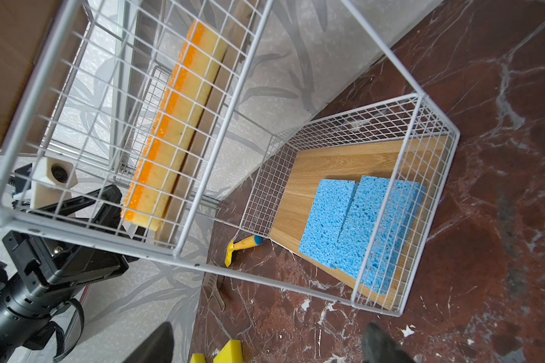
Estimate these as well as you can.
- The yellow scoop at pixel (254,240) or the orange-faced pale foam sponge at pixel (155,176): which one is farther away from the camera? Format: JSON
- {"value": "yellow scoop"}
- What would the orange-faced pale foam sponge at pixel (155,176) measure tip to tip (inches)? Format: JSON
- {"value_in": 4.4}
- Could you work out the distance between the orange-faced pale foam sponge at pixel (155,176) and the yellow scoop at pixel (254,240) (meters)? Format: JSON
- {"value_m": 0.422}
